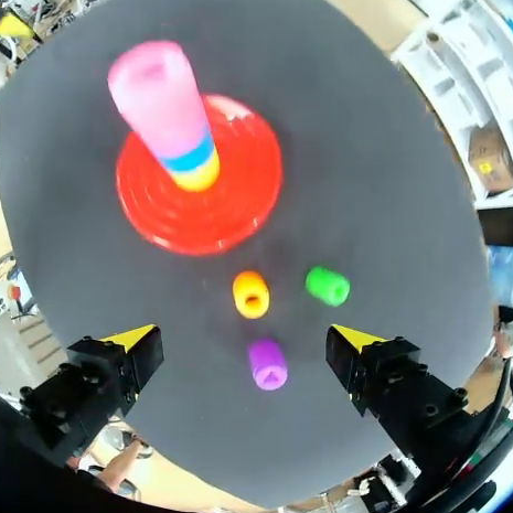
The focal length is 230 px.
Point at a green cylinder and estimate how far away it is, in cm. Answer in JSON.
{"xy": [327, 285], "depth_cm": 19.6}
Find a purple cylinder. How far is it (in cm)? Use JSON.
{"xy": [268, 362], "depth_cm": 19.2}
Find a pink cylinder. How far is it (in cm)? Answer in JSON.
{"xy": [152, 86], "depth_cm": 7.0}
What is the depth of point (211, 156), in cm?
15.7
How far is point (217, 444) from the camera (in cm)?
24.6
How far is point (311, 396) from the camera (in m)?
0.250
